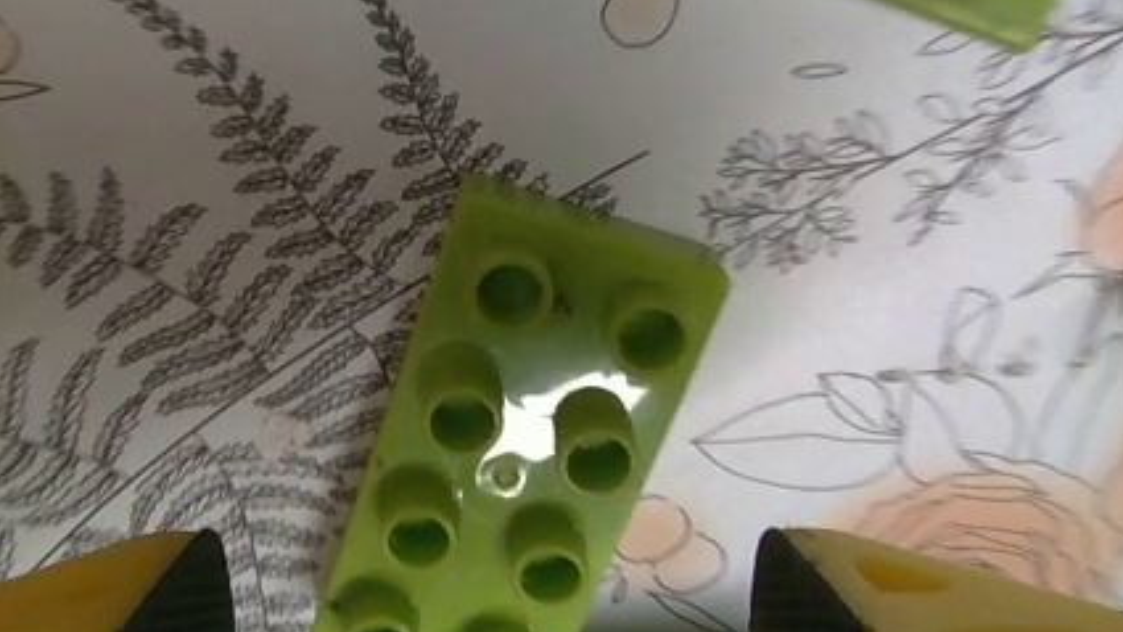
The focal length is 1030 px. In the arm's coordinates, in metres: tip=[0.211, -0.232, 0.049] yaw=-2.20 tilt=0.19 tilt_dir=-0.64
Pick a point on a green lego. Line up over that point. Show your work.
Green lego: pixel (564, 321)
Where the gripper would land: (488, 453)
Gap right in the picture ≈ 0.009 m
Gap up in the picture ≈ 0.015 m
Picture right, in the arm's axes = (cos(yaw), sin(yaw)) = (cos(-2.20), sin(-2.20)) = (-0.589, -0.808)
Picture up, in the arm's axes = (-sin(yaw), cos(yaw)) = (0.808, -0.589)
Move = gap right * picture right + gap up * picture up = 0.009 * (-0.589, -0.808) + 0.015 * (0.808, -0.589) = (0.007, -0.016) m
Target = tip + move = (0.211, -0.232) + (0.007, -0.016) = (0.218, -0.248) m
Distance to move = sqrt(0.007^2 + (-0.016)^2) = 0.017 m
Already lined up (within 0.02 m)? 0.017 < 0.02, so yes
